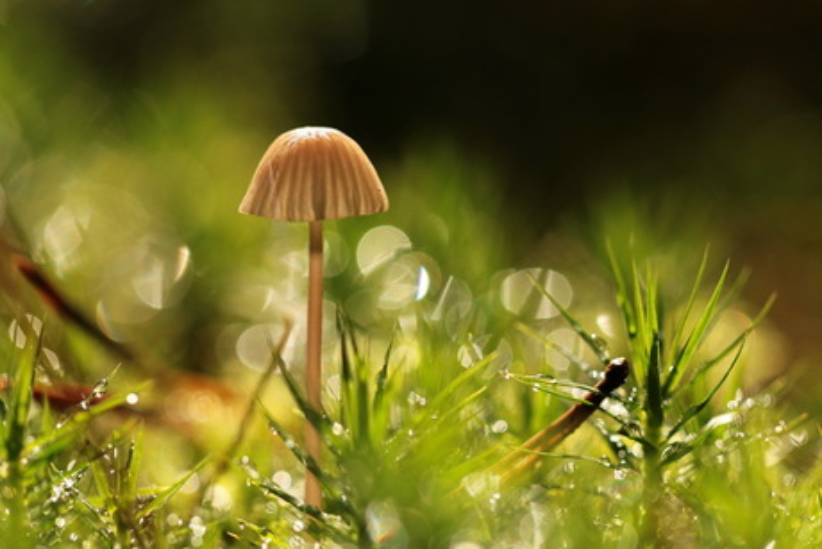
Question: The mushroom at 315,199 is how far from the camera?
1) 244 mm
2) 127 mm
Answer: 2

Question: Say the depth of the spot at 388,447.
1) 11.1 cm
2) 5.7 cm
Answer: 1

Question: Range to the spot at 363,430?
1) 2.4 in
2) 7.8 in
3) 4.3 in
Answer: 3

